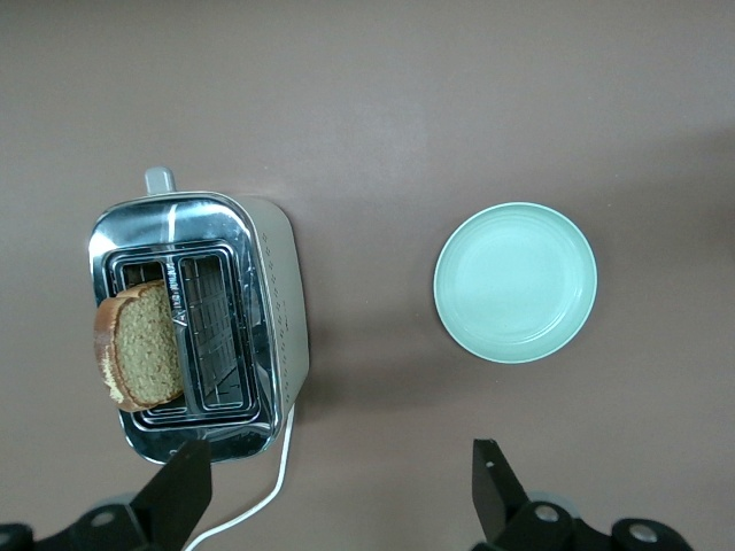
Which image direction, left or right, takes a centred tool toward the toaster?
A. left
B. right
A
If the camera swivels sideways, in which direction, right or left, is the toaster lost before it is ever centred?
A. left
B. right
B
